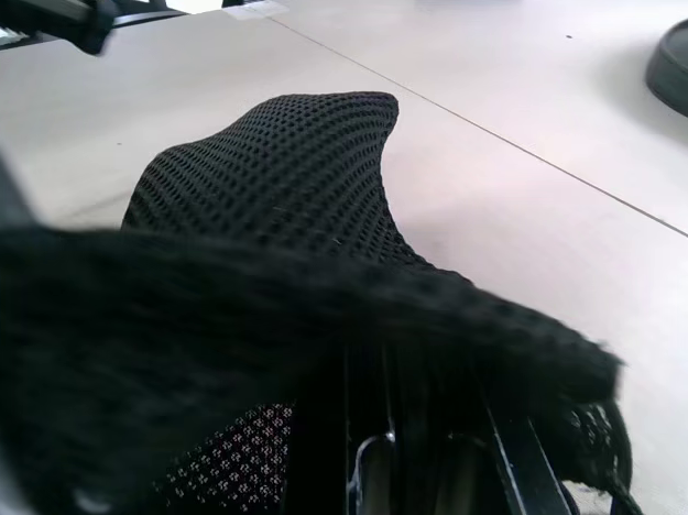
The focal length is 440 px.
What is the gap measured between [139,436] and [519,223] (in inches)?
6.72

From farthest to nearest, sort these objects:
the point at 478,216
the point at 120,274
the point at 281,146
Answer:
the point at 478,216 → the point at 281,146 → the point at 120,274

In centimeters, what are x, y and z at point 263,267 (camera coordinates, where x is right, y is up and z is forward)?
(-1.3, -0.2, 6.8)

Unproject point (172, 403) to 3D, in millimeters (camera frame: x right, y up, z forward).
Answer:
(-26, -22, 66)

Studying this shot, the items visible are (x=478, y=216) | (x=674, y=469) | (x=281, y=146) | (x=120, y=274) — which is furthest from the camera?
(x=478, y=216)

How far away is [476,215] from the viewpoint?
7.66 inches

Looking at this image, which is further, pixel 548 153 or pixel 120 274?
pixel 548 153

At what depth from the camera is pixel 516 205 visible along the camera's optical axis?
199 millimetres

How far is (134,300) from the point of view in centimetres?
6.5

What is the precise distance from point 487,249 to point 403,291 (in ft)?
0.391

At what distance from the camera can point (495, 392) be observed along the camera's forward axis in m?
0.065

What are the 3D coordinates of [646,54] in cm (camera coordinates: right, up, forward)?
(22.3, 15.0, 31.9)

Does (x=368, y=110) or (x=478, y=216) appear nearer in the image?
(x=368, y=110)

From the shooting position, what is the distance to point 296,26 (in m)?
0.412

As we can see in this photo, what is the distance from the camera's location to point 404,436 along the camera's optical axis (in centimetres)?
6.2

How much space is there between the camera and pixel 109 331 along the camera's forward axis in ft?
0.205

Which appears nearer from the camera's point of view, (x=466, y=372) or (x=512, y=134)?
(x=466, y=372)

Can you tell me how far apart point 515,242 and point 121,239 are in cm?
15.5

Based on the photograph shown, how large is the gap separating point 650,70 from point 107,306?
35.5 cm

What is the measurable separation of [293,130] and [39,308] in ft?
0.182

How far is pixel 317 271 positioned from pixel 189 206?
29 mm

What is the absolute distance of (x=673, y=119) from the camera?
251 mm

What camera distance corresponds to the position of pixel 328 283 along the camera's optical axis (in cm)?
6.9
